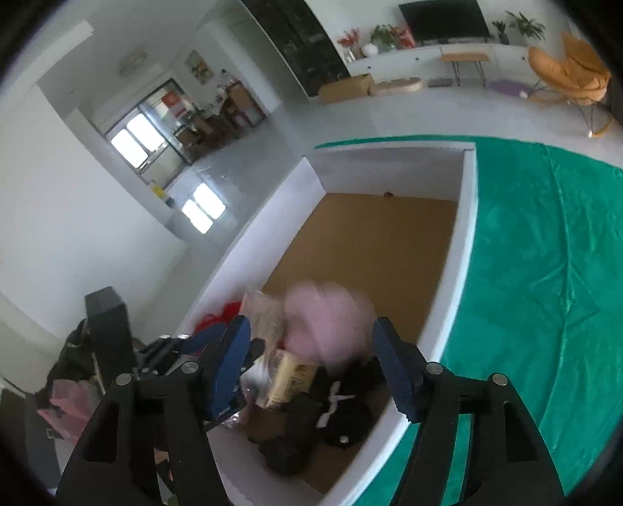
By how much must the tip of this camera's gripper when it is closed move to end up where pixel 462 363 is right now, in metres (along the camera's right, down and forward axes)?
(0.160, 0.073, 0.067)

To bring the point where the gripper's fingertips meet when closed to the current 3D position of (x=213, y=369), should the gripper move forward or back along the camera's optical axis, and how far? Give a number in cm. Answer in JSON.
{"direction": "back", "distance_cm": 5.4}

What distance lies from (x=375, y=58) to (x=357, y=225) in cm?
278.0

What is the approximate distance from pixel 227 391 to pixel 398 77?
299.7 cm

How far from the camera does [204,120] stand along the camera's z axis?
3.58m

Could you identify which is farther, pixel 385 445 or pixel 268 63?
pixel 268 63

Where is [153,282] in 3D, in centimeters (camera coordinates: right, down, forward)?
(-150.9, 23.4, 199.3)

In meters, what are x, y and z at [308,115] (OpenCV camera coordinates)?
(0.001, -1.783, 2.621)

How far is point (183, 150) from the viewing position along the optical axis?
4.04 metres

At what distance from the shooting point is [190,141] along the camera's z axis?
393.5 cm

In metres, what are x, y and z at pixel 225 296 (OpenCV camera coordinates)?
(-0.144, 0.066, 0.397)

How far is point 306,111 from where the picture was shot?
2.79 metres

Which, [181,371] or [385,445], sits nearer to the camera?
[181,371]

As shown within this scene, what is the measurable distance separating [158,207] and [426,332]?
3.35m

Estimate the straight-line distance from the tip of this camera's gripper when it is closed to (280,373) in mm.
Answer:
152

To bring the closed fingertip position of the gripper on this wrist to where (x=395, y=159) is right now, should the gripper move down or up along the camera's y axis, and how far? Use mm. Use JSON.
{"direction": "up", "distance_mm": 180}

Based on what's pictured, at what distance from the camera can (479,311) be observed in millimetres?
216

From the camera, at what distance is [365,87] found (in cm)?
213.2

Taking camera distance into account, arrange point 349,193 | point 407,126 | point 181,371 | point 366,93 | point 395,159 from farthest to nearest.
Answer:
point 366,93 > point 407,126 > point 349,193 > point 395,159 > point 181,371

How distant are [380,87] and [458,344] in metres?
2.75

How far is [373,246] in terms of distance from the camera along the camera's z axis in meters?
0.34

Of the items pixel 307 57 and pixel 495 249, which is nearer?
pixel 495 249

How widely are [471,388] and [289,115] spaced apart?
359.5 cm

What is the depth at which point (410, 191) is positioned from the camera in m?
0.34

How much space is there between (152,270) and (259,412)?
2202 mm

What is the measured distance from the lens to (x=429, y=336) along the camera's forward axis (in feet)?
0.51

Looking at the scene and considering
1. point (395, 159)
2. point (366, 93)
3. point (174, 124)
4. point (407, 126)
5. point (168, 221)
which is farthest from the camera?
point (174, 124)
